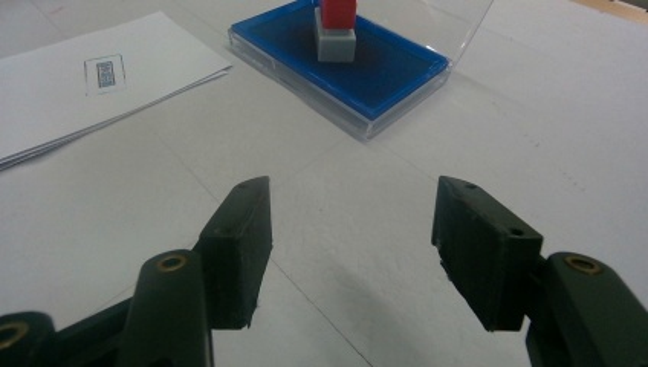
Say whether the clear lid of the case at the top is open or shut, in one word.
Open
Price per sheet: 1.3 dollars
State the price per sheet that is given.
1.3 dollars
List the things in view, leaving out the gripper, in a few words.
red and grey stamp, blue ink pad, white paper
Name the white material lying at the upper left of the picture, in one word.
Paper
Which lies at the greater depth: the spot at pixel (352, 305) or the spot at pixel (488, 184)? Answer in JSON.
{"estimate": "spot at pixel (488, 184)"}
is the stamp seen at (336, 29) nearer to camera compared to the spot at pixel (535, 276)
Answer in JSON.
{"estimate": false}
